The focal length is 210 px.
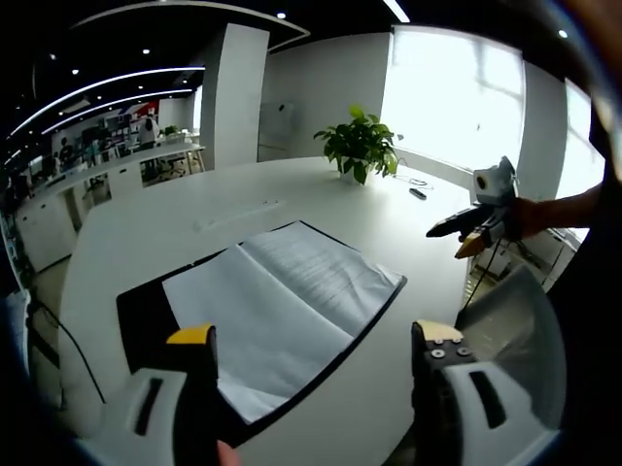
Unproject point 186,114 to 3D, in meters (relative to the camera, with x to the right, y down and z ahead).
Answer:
(-4.426, -4.140, 5.191)

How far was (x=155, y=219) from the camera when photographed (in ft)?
1.61

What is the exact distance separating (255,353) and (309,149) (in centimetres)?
321.9

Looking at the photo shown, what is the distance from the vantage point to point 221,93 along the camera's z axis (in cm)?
204.3

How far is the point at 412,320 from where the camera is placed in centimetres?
29.6

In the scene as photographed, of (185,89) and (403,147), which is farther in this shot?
(185,89)

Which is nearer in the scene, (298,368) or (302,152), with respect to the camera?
(298,368)

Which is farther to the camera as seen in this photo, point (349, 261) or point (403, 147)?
point (403, 147)

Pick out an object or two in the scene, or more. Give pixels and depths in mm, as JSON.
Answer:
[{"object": "folder", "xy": [147, 306], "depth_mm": 248}]

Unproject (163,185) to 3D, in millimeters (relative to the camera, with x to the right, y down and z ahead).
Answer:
(-702, -222, 753)

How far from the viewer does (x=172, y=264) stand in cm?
34.8

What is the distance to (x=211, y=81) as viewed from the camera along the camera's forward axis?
198.5cm

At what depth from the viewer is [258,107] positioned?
2.56 meters

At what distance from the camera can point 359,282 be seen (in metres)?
0.35

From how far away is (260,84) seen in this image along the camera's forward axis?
2.37 meters

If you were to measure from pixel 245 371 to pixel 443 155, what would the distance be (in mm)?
2587

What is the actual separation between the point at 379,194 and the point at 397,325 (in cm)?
67.0

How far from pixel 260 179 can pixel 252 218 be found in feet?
1.31
